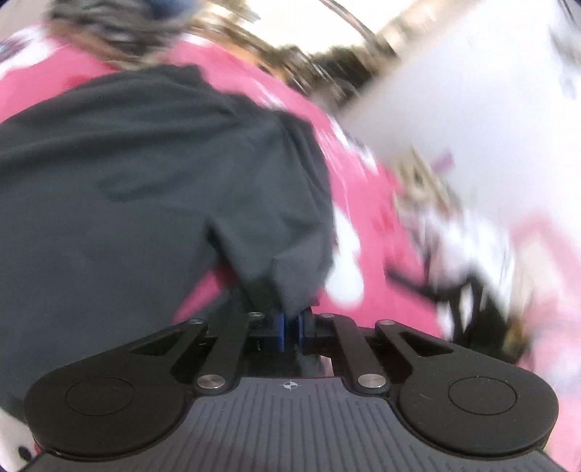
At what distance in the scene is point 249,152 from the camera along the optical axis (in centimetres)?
34.0

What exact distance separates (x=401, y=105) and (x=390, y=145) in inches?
11.05

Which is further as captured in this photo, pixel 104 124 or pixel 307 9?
pixel 307 9

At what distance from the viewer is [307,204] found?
0.357 meters

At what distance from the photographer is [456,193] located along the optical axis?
4.806 feet

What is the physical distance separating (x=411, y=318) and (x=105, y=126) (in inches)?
20.51

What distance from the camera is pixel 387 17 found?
211.9cm

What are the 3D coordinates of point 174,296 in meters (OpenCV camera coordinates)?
(-0.086, 0.040, 0.184)

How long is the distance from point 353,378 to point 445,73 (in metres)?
1.823

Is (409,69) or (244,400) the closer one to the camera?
(244,400)

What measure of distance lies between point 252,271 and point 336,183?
337mm

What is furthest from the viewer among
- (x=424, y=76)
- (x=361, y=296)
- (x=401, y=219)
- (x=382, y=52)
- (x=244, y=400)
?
(x=382, y=52)

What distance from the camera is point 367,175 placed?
27.03 inches

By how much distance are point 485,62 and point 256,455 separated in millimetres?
1983

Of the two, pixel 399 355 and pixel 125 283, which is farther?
pixel 125 283

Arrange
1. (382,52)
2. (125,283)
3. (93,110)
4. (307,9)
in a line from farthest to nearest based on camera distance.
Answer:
(307,9), (382,52), (93,110), (125,283)

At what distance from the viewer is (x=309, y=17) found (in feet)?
7.133

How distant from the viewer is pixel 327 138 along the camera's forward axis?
0.627m

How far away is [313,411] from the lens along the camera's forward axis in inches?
2.04

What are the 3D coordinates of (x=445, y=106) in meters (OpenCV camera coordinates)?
(0.949, -0.833, 1.329)

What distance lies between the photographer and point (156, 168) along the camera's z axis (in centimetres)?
23.6

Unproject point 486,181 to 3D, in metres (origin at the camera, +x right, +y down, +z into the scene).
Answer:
(1.206, -0.373, 1.336)

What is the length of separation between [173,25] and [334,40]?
9.470 ft
